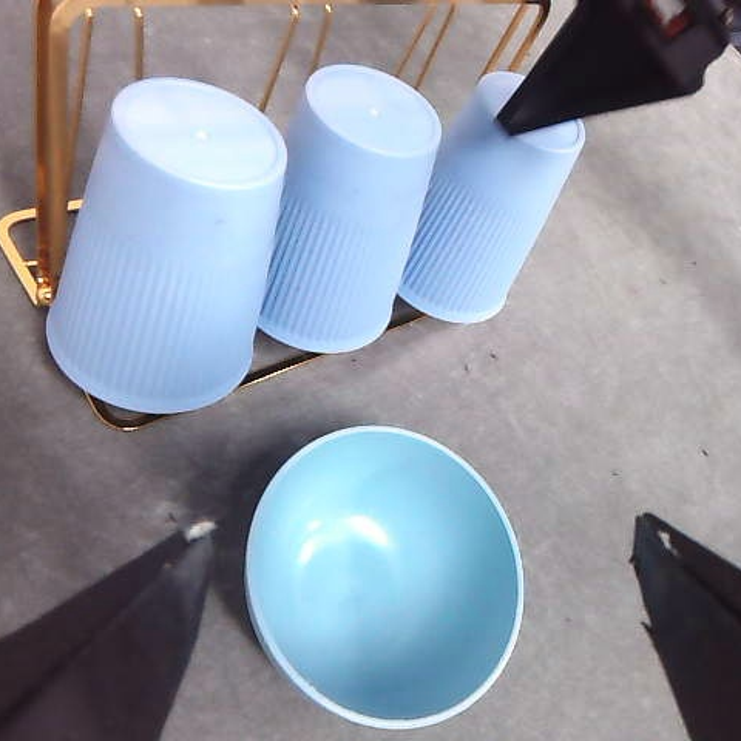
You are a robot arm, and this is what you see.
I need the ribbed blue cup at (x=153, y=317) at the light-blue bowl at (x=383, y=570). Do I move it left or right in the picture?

right

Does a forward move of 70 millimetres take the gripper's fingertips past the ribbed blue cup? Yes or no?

no

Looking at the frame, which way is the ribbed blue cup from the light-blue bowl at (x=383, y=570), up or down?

up

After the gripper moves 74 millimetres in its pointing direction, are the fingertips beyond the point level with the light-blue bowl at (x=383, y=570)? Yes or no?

no

